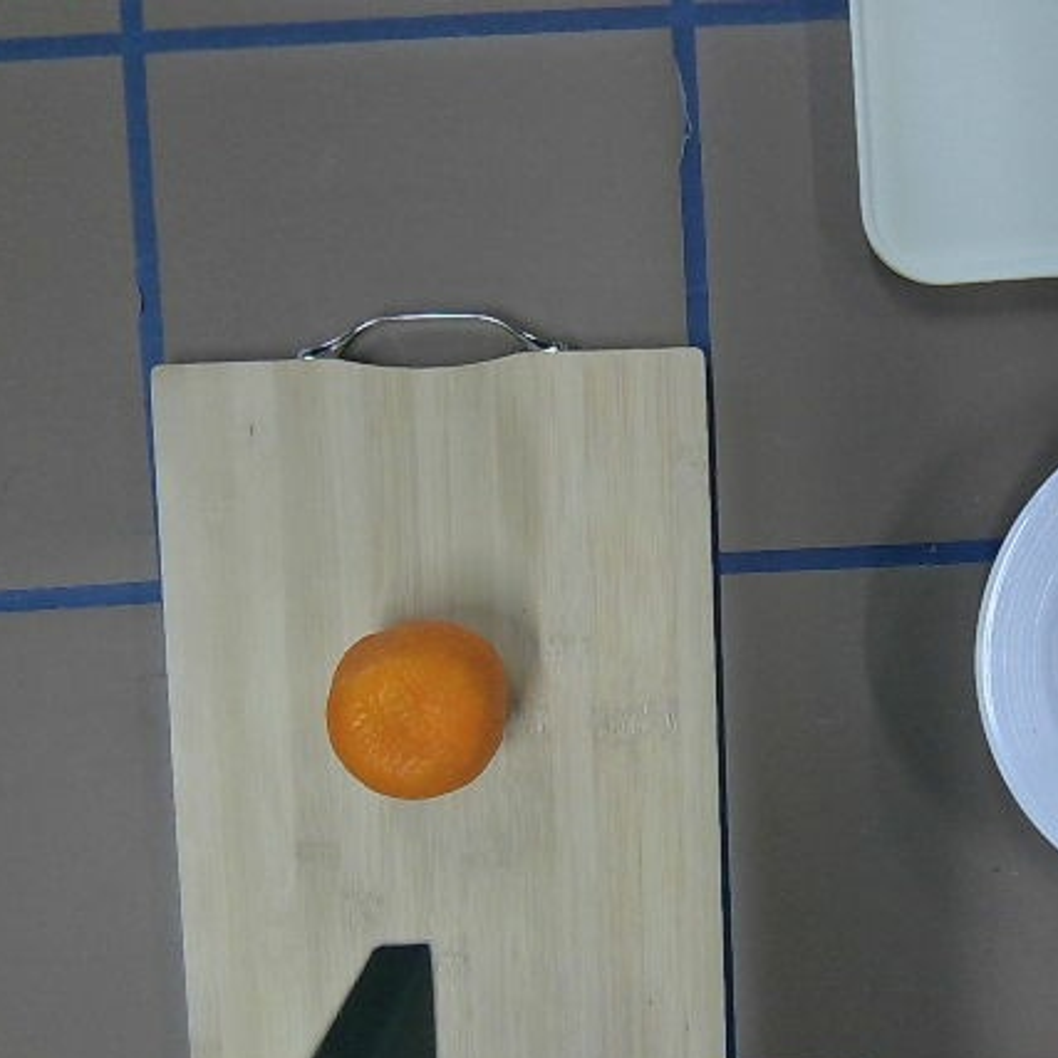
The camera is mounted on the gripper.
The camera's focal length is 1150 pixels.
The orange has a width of 7 cm.
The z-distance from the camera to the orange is 45 cm.
